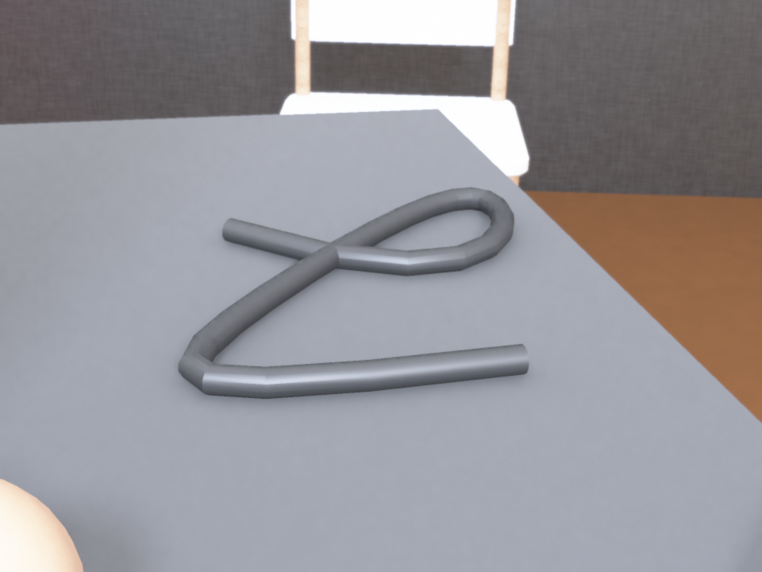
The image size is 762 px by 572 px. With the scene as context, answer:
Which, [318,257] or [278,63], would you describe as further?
[278,63]

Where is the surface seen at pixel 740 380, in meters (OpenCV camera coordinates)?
(0.677, 0.179, 2.218)

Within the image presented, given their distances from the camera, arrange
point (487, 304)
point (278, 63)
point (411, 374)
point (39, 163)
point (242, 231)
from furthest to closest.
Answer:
point (278, 63)
point (39, 163)
point (242, 231)
point (487, 304)
point (411, 374)

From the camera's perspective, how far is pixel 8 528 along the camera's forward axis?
14.2 centimetres

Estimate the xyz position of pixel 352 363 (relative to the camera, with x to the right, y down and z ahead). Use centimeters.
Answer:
(-0.6, 1.6, 23.8)

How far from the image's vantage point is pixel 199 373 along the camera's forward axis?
0.773 ft

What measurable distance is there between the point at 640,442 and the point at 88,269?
147 mm

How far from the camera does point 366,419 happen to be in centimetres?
23.1

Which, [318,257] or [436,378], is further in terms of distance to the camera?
[318,257]

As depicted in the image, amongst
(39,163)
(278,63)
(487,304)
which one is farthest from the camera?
(278,63)

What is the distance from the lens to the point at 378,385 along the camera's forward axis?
0.782 ft

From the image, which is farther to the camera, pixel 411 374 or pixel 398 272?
pixel 398 272

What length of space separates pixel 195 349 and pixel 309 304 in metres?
0.044

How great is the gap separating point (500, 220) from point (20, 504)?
0.633 feet

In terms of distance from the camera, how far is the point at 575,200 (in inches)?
124.24

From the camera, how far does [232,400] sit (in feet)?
0.776

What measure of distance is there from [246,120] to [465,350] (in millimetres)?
209

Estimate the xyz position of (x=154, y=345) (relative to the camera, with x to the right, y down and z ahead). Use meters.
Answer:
(-0.050, 0.013, 0.258)

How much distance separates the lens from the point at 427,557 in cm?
19.0

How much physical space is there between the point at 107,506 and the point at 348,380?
5.7 centimetres

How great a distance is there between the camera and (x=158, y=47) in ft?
10.163

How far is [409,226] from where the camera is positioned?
1.071ft

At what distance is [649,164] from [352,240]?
2985mm
